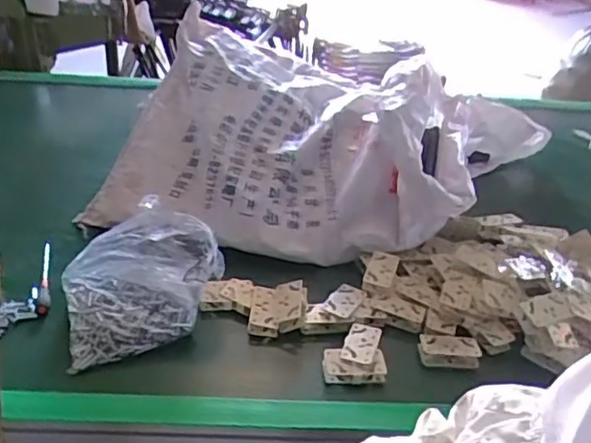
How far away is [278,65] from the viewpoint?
1300mm

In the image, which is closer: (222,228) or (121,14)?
(222,228)

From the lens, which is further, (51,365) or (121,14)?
(121,14)

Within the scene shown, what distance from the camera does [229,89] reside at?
1119 millimetres

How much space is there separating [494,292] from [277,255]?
337mm

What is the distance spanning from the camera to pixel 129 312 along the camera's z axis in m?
0.827

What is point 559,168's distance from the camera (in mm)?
1415

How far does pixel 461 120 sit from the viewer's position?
4.157 feet

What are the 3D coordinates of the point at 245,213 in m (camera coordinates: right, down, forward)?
(-0.082, -0.013, 1.008)

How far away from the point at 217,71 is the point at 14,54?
1.213m

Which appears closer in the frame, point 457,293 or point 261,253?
point 457,293

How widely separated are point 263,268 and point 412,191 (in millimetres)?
274

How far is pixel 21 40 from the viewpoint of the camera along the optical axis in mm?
1981

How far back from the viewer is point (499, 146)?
1.333 meters

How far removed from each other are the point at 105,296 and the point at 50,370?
0.126 meters

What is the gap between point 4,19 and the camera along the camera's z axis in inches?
74.99

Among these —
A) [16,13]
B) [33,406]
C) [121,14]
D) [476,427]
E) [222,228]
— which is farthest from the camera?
[121,14]

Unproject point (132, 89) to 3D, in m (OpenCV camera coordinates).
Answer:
(-0.458, -0.372, 1.737)

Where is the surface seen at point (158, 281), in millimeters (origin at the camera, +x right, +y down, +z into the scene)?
(-195, 86, 870)

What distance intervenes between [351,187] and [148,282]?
0.378 m

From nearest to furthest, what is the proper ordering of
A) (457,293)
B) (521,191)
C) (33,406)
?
(33,406) → (457,293) → (521,191)

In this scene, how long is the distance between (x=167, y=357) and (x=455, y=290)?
1.404ft

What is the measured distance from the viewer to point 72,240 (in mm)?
1050
